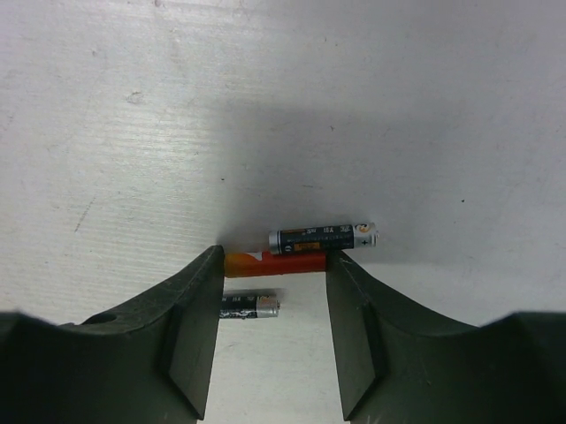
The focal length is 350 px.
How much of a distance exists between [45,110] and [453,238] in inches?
6.47

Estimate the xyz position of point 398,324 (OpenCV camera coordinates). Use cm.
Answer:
(2.3, 2.2, 6.7)

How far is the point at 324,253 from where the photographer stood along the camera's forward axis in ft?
0.469

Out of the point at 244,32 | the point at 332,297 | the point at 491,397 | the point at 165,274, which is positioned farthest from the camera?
the point at 165,274

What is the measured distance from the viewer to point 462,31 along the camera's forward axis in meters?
0.105

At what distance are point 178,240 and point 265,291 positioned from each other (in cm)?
4.8

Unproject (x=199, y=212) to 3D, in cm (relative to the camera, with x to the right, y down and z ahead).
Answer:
(-3.3, 0.1, 14.2)

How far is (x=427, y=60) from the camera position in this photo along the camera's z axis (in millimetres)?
110

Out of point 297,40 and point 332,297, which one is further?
point 332,297

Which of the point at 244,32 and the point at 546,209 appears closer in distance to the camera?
the point at 244,32

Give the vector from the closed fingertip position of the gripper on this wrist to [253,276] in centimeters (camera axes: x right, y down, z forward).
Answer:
(-1.0, 1.2, 1.1)

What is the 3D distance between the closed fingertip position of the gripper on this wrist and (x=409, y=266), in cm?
6.1

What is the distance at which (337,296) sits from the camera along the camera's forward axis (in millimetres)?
125

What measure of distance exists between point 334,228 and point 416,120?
0.050 meters

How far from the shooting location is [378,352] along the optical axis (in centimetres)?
7.5

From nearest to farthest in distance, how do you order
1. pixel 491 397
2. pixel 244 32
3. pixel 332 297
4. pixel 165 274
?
pixel 491 397
pixel 244 32
pixel 332 297
pixel 165 274

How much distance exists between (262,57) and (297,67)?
0.012 metres

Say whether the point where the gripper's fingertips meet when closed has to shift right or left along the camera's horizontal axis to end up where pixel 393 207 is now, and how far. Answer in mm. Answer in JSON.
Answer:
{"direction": "right", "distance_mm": 48}

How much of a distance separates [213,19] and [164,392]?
10.2cm

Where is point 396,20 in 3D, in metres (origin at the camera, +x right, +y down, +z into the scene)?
(0.035, -0.057, 0.104)

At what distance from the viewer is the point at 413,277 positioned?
159 mm

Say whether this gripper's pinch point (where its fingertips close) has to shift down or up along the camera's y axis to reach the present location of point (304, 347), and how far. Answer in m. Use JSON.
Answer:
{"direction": "down", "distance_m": 0.055}

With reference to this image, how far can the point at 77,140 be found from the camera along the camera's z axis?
0.126 m

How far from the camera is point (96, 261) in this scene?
0.518ft

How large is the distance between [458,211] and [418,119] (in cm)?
4.4

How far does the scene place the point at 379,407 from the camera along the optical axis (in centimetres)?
7.6

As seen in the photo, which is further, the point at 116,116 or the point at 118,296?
the point at 118,296
